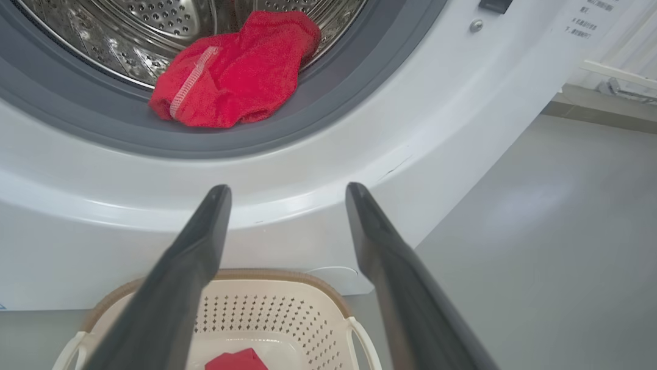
Let me know the length of the soft bright red fabric garment at pixel column 229, row 80.
=> Best guess, 6.3 inches.
Straight-line distance, the basket at pixel column 269, row 311 to the soft bright red fabric garment at pixel column 229, row 80?
=> Straight line: 12.4 inches.
the soft bright red fabric garment at pixel column 229, row 80 vs the basket at pixel column 269, row 311, which is further away
=> That would be the basket.
